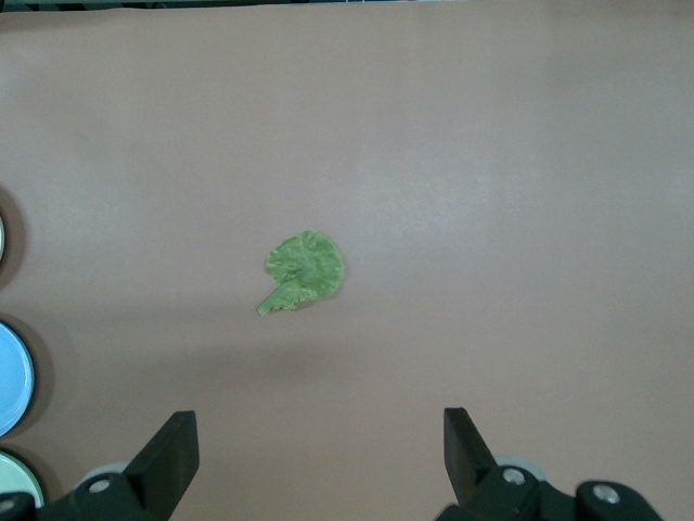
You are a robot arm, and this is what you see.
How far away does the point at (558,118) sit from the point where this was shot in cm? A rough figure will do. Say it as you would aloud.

Sixty-two centimetres.

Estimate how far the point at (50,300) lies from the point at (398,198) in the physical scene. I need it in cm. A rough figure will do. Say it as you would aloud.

Fifty-five centimetres.

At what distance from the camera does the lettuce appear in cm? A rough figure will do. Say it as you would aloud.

Sixty-two centimetres.

